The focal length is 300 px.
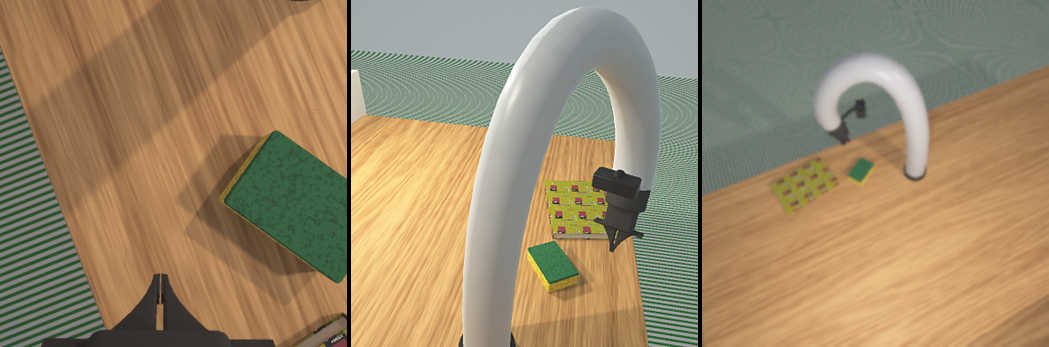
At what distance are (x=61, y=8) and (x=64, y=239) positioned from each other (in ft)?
2.936

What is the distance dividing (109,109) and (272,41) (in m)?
0.146

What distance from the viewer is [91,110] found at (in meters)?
0.244

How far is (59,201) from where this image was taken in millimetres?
241

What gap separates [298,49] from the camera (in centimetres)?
24.6

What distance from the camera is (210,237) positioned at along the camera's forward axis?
242 mm

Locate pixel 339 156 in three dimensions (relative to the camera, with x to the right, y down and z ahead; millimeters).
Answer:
(135, -14, 244)

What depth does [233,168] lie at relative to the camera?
0.243 m

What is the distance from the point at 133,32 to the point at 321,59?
0.156 metres

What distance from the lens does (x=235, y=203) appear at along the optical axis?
213 millimetres

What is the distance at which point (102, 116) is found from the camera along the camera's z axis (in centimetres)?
24.4

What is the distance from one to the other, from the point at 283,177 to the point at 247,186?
2.6 cm

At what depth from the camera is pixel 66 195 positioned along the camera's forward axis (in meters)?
0.242

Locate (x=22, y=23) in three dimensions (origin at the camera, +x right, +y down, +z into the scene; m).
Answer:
(-0.126, -0.125, 0.245)

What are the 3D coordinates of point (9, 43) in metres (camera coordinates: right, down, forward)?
(-0.136, -0.108, 0.245)

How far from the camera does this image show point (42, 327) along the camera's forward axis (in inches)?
39.61
